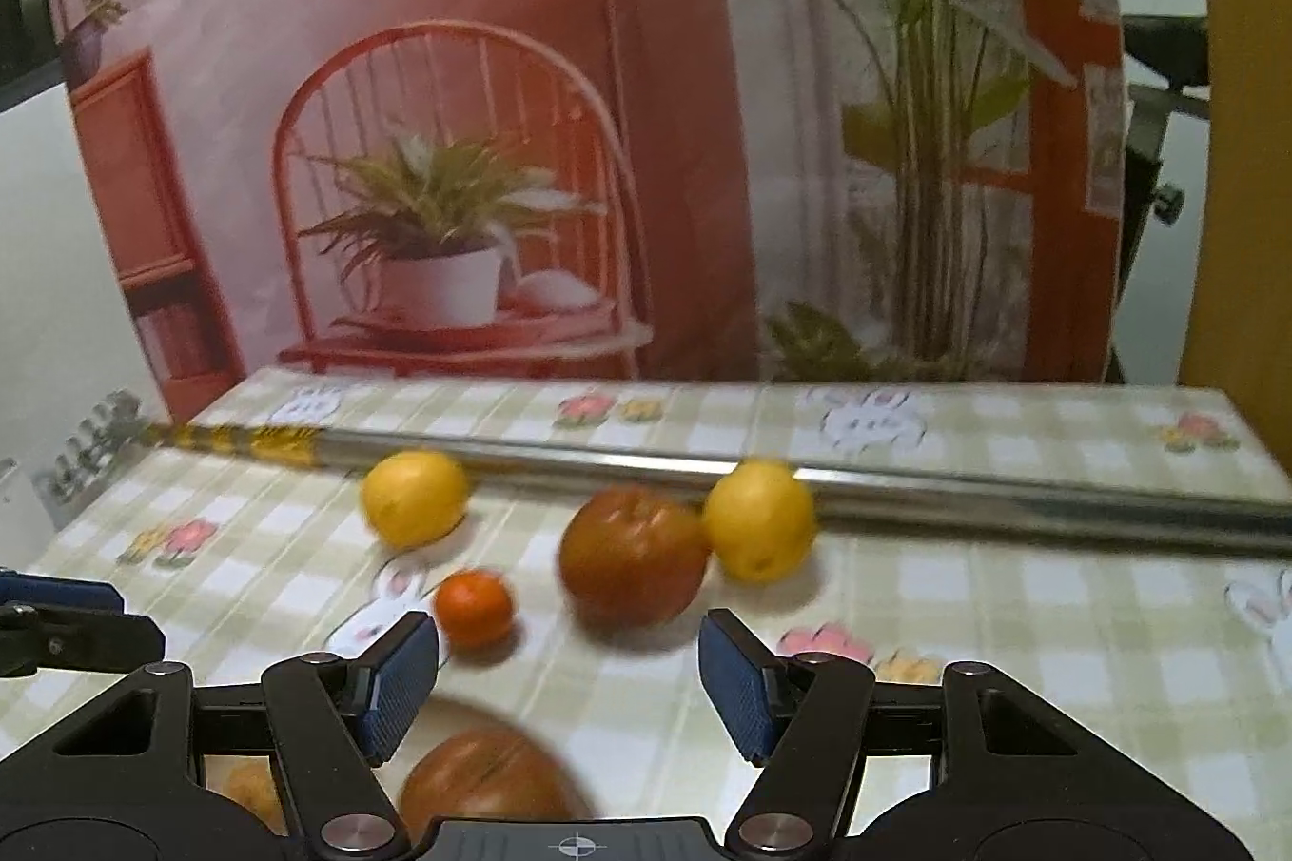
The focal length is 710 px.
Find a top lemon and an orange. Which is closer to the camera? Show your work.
Top lemon: at (413, 498), depth ≈ 39.1 cm
Orange: at (471, 606), depth ≈ 32.5 cm
Comparison: 32.5 < 39.1
Answer: orange
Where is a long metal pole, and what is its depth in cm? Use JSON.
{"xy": [884, 498], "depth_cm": 34.6}
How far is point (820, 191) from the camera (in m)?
0.613
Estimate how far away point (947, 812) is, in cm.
5.5
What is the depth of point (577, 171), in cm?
66.4
